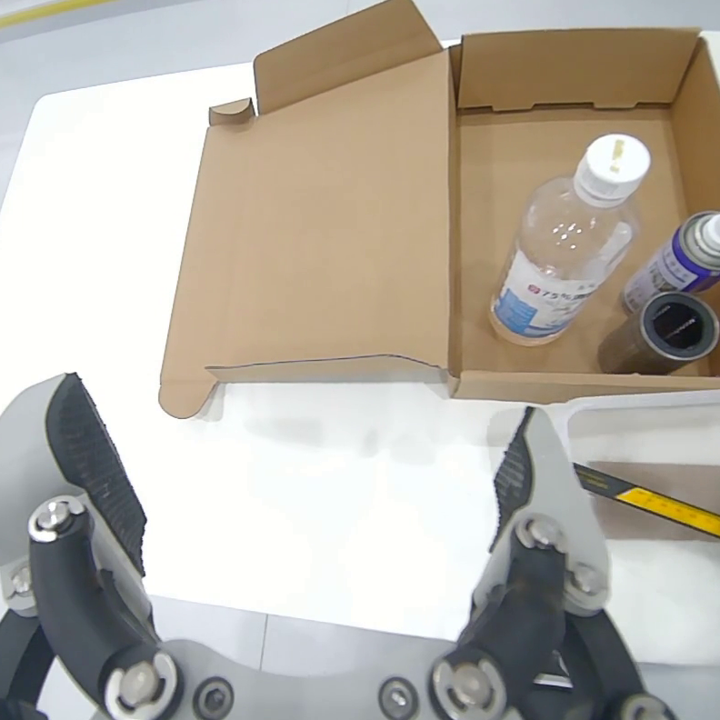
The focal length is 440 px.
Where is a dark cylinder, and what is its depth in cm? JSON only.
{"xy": [672, 330], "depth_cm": 29.7}
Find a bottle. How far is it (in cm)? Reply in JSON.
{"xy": [579, 224], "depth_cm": 23.1}
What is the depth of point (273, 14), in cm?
163.1
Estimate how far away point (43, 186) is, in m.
0.531
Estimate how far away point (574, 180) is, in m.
0.226
